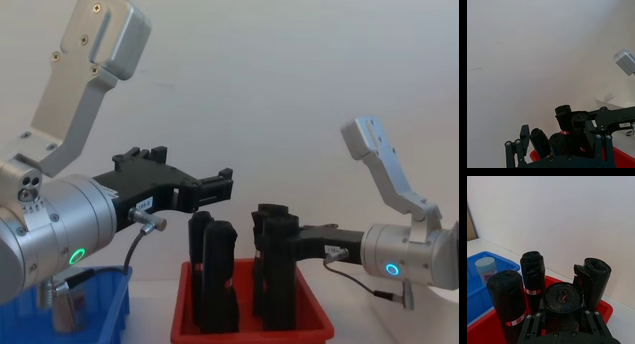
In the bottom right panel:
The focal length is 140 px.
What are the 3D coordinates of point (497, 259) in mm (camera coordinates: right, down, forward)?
(-163, -1, 434)

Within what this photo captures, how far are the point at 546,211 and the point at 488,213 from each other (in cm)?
34.9

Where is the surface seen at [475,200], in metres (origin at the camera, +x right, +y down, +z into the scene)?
(-0.339, -0.270, 0.639)

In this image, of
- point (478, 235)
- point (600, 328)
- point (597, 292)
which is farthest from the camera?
point (478, 235)

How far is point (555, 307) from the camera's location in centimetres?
13.3

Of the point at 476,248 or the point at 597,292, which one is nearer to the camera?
the point at 597,292

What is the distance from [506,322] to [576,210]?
0.275m

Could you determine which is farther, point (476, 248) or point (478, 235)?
point (478, 235)

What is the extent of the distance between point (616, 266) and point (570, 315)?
0.776 feet

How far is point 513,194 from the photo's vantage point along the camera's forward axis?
455 millimetres

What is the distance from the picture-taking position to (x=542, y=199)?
384 mm

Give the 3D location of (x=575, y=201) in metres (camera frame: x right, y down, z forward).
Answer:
(0.059, -0.136, 0.319)

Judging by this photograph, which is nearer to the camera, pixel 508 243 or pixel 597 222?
pixel 597 222

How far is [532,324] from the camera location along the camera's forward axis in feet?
0.425

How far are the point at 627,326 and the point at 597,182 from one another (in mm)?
314

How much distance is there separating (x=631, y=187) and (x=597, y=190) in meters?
0.063

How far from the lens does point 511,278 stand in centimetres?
18.5

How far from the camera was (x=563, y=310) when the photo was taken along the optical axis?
0.423 feet

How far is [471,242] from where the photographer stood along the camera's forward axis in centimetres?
72.5

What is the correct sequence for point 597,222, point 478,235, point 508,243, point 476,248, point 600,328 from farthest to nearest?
1. point 478,235
2. point 476,248
3. point 508,243
4. point 597,222
5. point 600,328

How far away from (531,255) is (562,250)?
0.623 ft

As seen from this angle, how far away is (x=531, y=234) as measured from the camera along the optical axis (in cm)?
48.4

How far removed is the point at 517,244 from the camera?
0.576 meters
